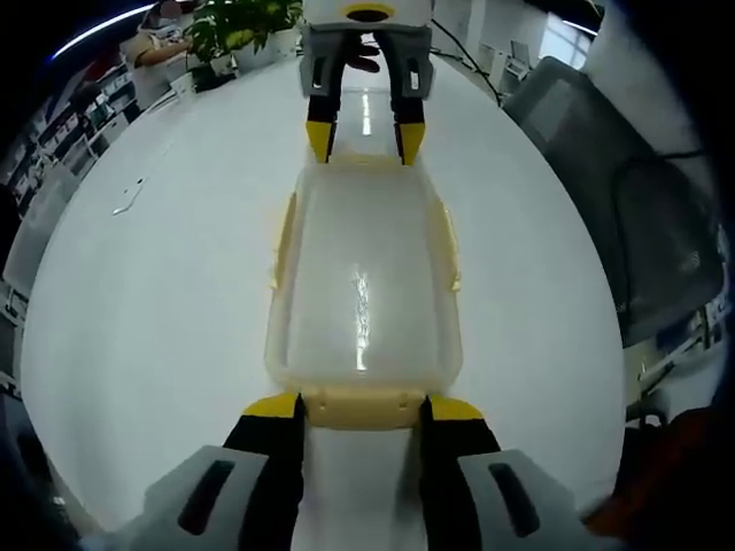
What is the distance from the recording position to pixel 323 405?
106 mm

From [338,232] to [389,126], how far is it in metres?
0.169

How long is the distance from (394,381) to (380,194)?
0.445 feet

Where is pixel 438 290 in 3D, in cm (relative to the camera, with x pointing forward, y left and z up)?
(14.6, -4.7, -0.4)

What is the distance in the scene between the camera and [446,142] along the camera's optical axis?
22.5 centimetres

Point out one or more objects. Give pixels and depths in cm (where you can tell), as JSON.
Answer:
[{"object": "clear plastic container", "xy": [363, 287]}, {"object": "white bench", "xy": [172, 297], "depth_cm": 14.8}]

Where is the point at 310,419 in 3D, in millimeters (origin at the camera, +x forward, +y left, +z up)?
(107, 26, -68)

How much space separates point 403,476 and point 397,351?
7.6 centimetres

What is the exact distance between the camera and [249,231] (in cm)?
17.1

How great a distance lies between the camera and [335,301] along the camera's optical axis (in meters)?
0.143

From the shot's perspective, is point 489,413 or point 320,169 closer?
point 489,413

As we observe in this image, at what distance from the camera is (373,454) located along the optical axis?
110 mm

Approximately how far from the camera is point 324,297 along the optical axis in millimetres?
144

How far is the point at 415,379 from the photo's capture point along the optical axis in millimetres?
120

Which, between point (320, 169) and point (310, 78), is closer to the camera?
point (310, 78)

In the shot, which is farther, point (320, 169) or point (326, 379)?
point (320, 169)

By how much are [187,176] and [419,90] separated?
26.2 centimetres

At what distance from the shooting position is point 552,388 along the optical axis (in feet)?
0.392
